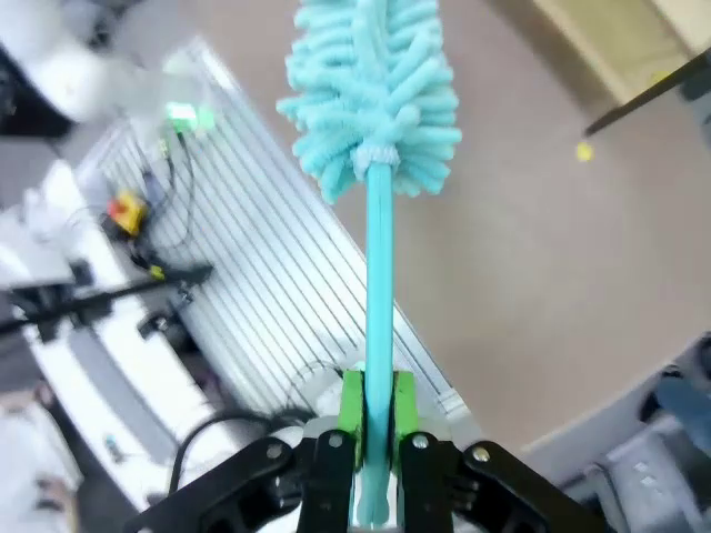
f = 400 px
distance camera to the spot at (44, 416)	55.2 in
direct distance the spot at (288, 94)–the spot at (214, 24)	9.8 in
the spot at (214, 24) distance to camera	25.8 in
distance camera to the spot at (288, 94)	24.5 in
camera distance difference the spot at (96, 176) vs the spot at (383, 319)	34.1 in
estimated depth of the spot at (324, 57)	6.1 in
